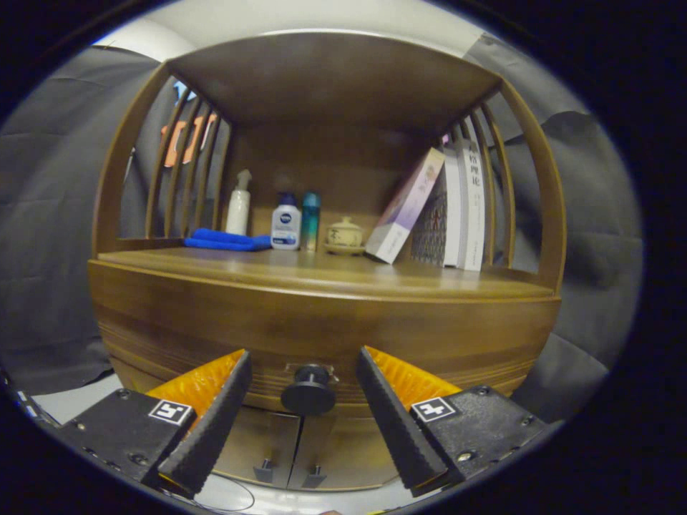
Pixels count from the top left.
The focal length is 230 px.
Prompt: Give me the direct distance from the small lidded pot at [343, 234] to the wooden drawer at [313, 336].
Response: Approximately 29.6 cm.

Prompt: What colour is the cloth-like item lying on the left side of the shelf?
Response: Blue

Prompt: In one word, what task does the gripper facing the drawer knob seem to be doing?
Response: Opening

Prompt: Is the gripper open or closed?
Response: It is open

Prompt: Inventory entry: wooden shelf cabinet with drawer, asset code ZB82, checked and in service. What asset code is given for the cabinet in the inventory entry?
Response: ZB82

